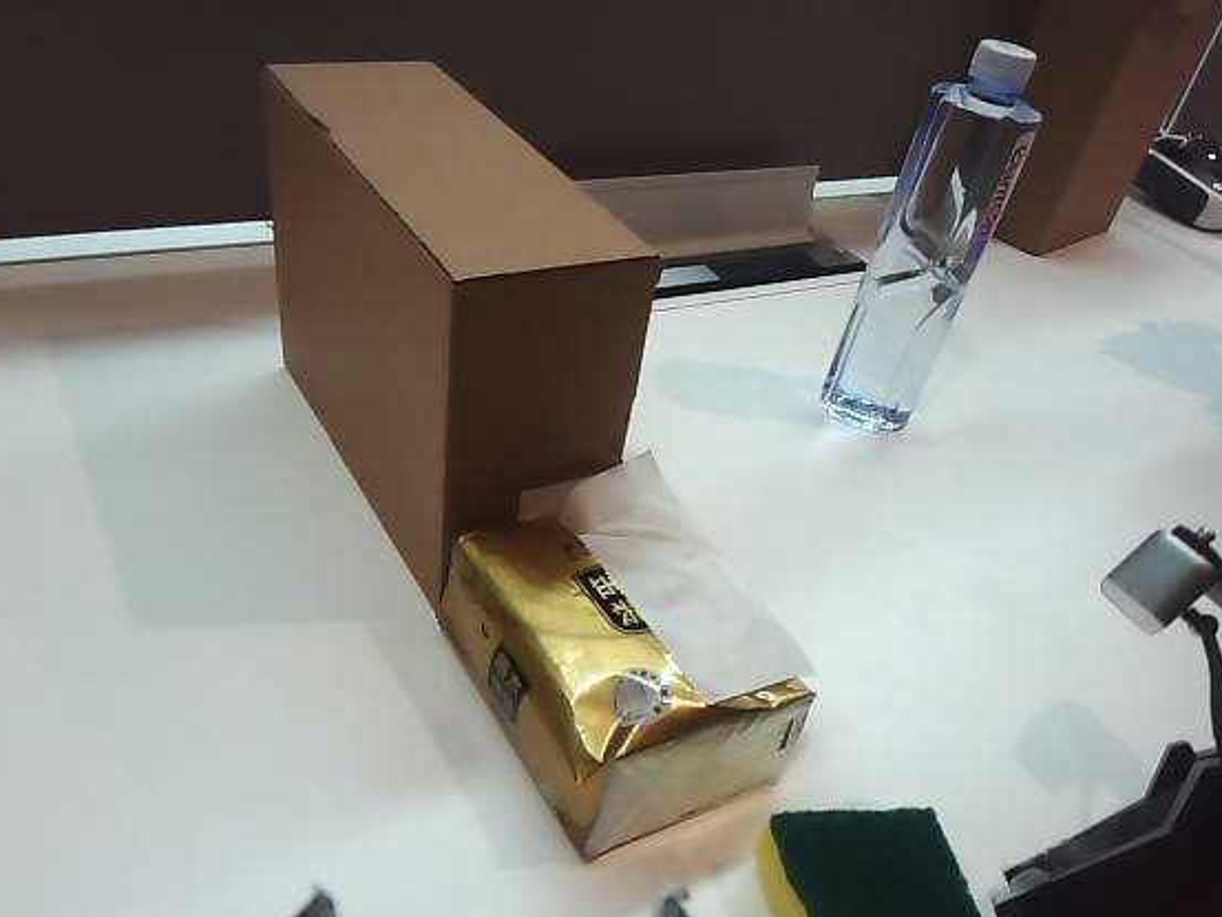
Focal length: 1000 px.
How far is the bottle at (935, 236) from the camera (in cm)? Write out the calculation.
Actual span ≈ 5.9 cm
Edge pixels: (885, 217), (980, 253)
Span in the image = √((980 - 885)² + (253 - 217)²) = 102 px
Distance from the camera = focal length · actual span / span in the image = 1000 · 5.9 / 102 = 57.8 cm
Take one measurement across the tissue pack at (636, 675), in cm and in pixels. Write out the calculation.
Actual span ≈ 13.7 cm
Edge pixels: (544, 520), (713, 803)
Span in the image = √((713 - 544)² + (803 - 520)²) = 330 px
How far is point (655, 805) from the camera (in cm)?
38.3
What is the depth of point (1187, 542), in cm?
32.7
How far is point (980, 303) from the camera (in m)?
0.861
